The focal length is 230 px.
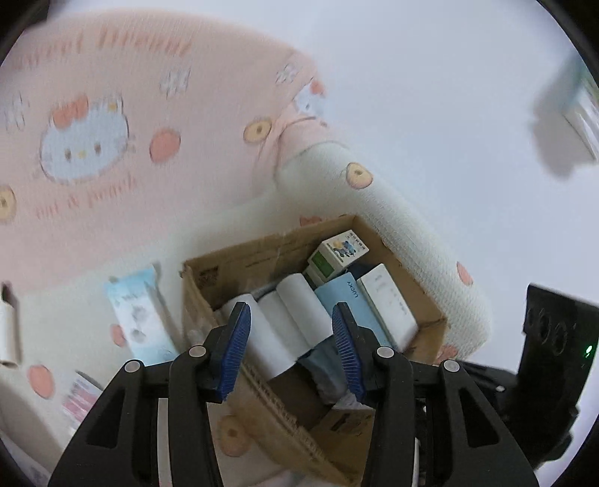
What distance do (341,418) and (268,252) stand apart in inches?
9.36

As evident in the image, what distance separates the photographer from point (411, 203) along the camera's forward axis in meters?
0.37

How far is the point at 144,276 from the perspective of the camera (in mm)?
298

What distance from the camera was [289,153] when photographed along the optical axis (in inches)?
16.98

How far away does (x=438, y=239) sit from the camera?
13.86 inches

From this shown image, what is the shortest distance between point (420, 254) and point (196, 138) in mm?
484

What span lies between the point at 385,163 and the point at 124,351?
571 millimetres

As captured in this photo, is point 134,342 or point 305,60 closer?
point 134,342

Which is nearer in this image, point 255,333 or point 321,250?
point 255,333

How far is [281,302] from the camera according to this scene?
0.32 metres

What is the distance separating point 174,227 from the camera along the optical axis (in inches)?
16.46

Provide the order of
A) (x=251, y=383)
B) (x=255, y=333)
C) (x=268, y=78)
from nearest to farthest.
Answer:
1. (x=251, y=383)
2. (x=255, y=333)
3. (x=268, y=78)

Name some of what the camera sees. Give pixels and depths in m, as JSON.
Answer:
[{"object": "blue packet", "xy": [138, 314], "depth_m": 0.251}, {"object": "cardboard box", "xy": [239, 258], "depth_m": 0.250}]

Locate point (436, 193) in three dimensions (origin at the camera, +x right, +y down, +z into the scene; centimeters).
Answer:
(28.3, -11.2, 39.2)

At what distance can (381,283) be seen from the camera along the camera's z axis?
33.7cm

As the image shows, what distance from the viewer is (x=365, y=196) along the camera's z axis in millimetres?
380

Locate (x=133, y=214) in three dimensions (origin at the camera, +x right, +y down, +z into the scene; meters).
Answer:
(-0.315, -0.068, 0.364)

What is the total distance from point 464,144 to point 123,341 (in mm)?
674
